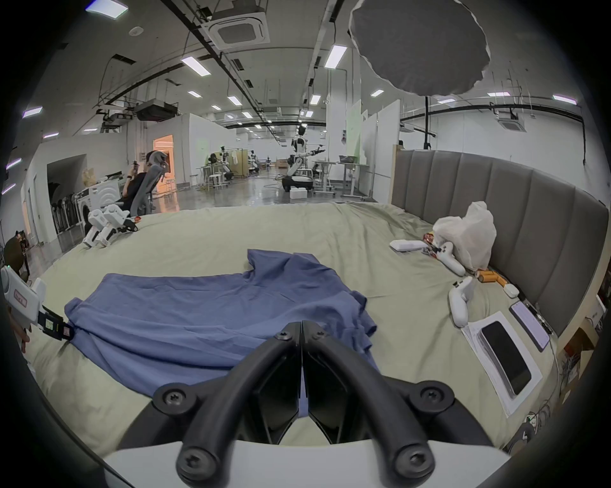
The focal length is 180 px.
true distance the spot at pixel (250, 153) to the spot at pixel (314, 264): 7.06 m
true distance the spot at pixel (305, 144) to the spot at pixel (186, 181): 4.64 m
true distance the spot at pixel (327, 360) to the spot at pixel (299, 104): 8.21 m
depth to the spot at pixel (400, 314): 0.28 m
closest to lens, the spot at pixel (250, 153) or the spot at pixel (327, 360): the spot at pixel (327, 360)
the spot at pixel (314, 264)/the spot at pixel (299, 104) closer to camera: the spot at pixel (314, 264)
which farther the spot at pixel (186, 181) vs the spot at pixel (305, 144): the spot at pixel (186, 181)
